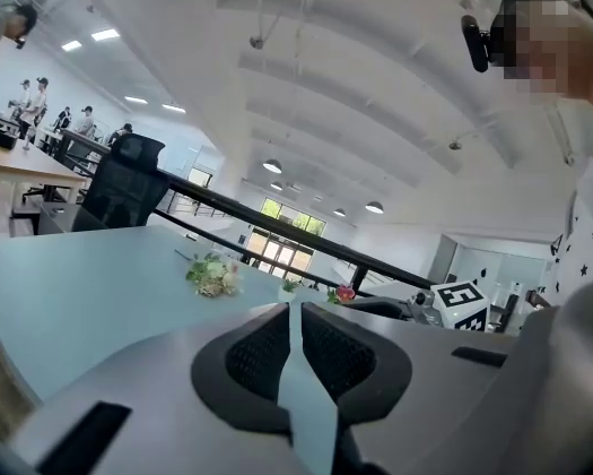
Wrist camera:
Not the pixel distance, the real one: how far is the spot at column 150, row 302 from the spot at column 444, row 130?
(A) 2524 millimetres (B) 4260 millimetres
B
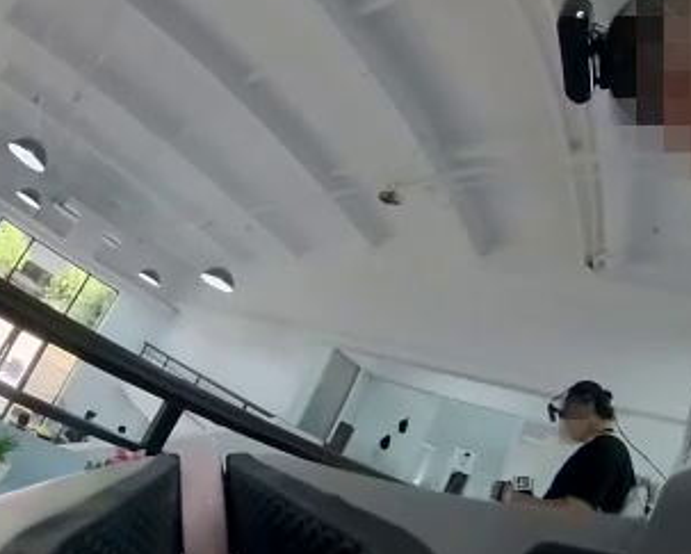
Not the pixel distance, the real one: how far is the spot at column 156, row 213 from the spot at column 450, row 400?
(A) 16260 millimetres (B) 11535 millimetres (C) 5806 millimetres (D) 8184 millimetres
C
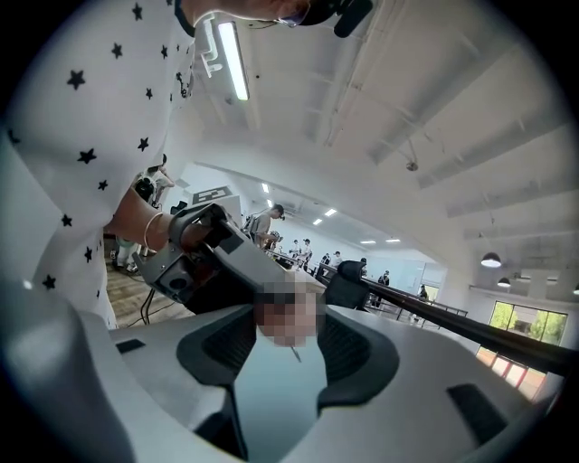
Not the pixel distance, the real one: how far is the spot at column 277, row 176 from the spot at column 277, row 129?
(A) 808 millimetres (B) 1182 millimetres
B
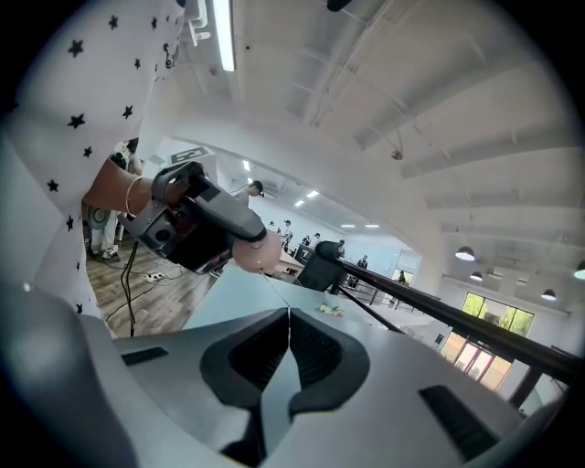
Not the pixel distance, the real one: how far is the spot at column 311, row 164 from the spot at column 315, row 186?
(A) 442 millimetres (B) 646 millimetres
A
